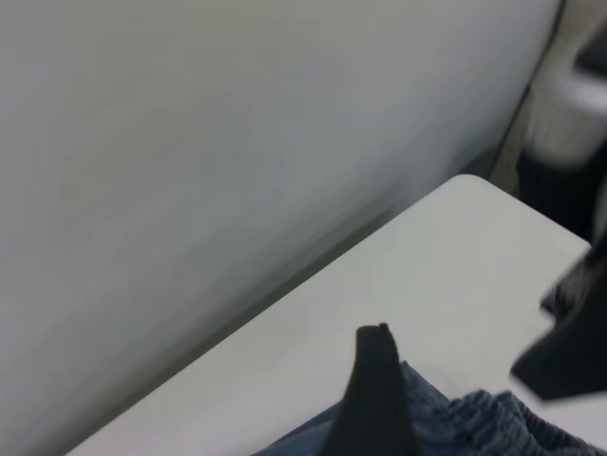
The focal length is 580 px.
Compute the norm of the vector from the blank pale wall near <237, 143> to the spot at pixel <172, 243>.
=> That's roughly 10.7 centimetres.
From where the camera sits, does the blank pale wall near <237, 143> lie nearer than the spot at pixel <329, 155>? Reply YES or NO.
=> YES
What is the distance between the camera and the spot at pixel <390, 425>?
=> The spot at pixel <390, 425> sits about 8.8 centimetres away.
Work out whether the spot at pixel <104, 85> or the spot at pixel <304, 332> is the more distant one.
=> The more distant is the spot at pixel <304, 332>.
